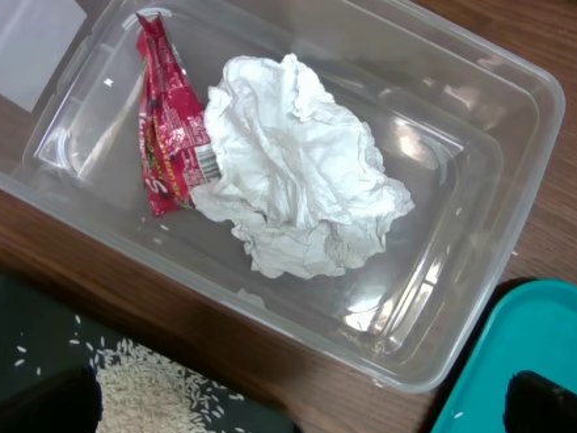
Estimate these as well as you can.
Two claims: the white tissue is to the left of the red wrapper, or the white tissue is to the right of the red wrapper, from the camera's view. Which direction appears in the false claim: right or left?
Left
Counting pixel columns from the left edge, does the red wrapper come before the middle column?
Yes
